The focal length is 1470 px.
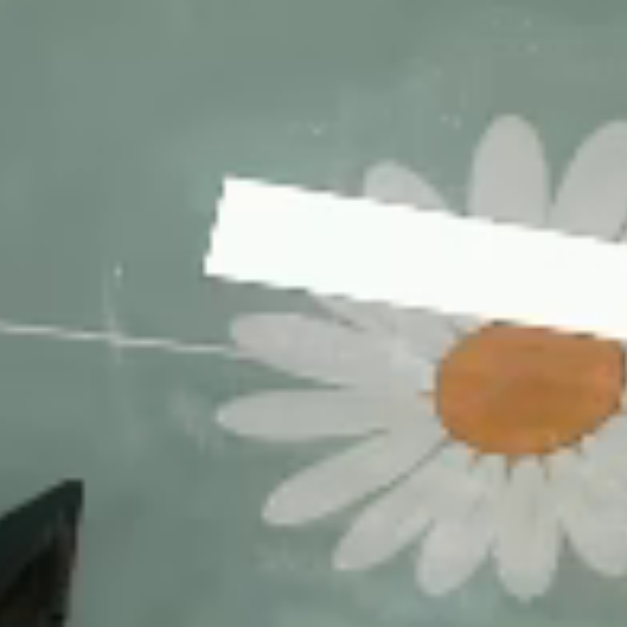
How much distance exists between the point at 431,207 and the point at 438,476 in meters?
0.07

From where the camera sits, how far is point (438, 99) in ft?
0.81

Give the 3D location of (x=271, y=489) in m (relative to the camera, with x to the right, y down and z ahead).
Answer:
(-0.008, 0.036, 0.300)

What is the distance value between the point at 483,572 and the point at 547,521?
0.065ft

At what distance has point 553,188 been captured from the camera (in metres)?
0.26

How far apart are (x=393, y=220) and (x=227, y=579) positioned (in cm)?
9.8

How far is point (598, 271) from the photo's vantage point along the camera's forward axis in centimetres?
27.1

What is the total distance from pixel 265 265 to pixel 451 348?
0.04 metres

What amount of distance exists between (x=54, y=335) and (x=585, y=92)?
0.11 meters

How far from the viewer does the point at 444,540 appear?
314 millimetres

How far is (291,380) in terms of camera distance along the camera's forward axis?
0.28 meters

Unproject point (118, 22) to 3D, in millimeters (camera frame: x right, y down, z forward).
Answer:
(-31, -47, 233)

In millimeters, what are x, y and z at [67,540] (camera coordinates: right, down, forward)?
(-31, 29, 189)

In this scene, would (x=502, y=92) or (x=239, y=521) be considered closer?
(x=502, y=92)

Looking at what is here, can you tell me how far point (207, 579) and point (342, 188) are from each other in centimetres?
10.3

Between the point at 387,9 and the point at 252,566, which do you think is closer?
the point at 387,9

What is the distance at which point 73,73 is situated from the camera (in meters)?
0.24

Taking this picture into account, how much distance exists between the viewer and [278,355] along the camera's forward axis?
278 mm

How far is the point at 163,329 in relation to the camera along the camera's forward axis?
0.894ft

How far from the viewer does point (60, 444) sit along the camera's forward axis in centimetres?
28.8

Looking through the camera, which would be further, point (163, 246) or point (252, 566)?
point (252, 566)
